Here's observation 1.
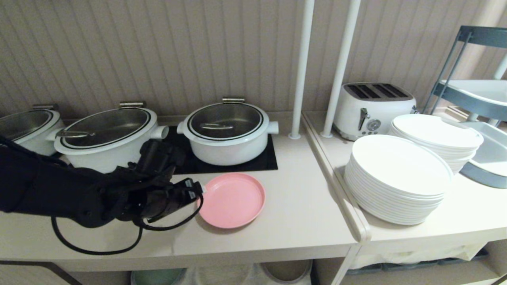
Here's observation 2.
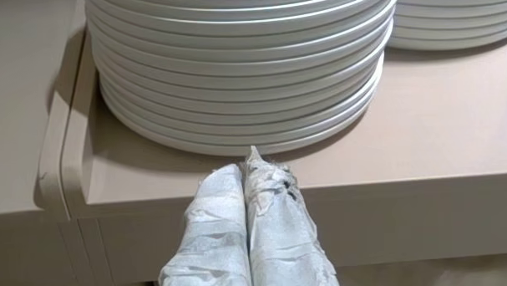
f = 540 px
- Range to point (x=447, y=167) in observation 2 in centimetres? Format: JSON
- {"estimate_cm": 39.5}
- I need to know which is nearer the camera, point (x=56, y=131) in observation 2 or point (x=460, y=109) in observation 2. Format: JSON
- {"estimate": "point (x=56, y=131) in observation 2"}
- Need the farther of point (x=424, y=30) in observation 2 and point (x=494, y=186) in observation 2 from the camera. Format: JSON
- {"estimate": "point (x=424, y=30) in observation 2"}
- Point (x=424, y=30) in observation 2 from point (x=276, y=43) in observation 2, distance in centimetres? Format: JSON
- {"estimate_cm": 21.7}
